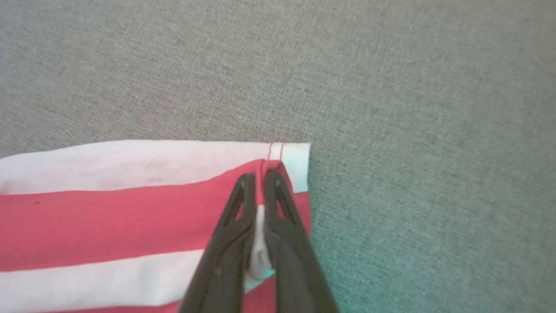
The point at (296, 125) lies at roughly 14.4 cm from the camera.
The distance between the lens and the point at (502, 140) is 13.5 cm.
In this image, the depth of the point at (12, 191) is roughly 12.2 cm.
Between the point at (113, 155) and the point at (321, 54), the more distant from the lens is the point at (321, 54).
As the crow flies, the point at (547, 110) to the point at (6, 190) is 24.8 cm.
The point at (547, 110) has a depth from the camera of 13.8 cm.
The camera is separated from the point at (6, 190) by 12.2 cm.
